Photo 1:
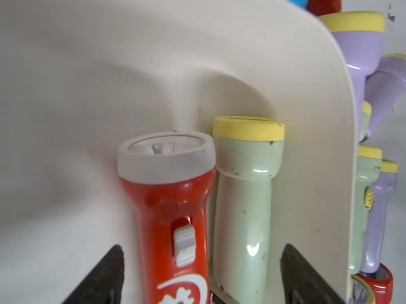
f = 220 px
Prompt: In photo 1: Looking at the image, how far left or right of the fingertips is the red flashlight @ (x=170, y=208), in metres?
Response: left 0.014

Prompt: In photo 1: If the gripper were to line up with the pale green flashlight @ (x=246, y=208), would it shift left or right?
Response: right

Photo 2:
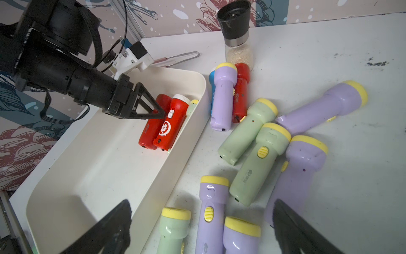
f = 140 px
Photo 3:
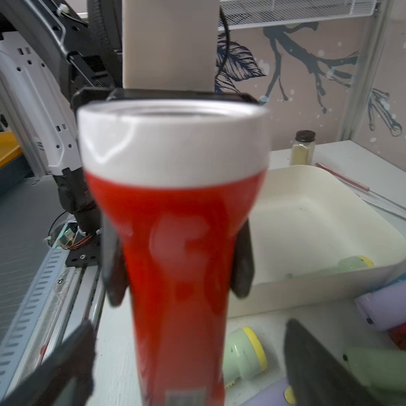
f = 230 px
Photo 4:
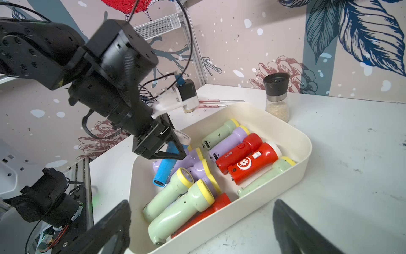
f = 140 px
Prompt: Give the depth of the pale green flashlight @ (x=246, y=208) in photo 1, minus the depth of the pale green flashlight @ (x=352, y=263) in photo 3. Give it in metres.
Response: -0.189

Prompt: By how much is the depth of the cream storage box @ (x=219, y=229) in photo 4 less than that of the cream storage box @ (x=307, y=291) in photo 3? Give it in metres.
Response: 0.052

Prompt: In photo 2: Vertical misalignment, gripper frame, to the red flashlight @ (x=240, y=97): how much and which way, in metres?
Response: up 0.010

